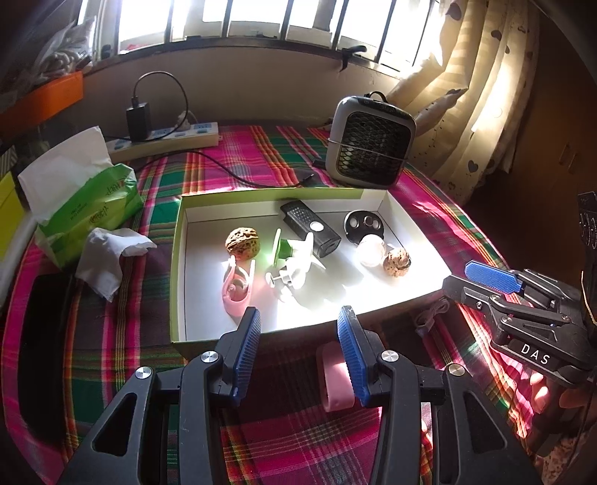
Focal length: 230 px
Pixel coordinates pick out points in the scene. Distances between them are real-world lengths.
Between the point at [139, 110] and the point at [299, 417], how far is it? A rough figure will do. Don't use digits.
forty-seven centimetres

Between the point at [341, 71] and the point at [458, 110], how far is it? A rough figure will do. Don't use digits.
forty-one centimetres

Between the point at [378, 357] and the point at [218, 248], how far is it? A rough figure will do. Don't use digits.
seventeen centimetres

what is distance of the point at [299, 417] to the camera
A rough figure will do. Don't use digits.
thirteen centimetres

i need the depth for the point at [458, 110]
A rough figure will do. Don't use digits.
fifty-one centimetres

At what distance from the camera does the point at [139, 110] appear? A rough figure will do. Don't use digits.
twenty-seven centimetres

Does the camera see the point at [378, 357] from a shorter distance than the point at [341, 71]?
yes

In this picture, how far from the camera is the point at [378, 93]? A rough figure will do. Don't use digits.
twenty-seven centimetres

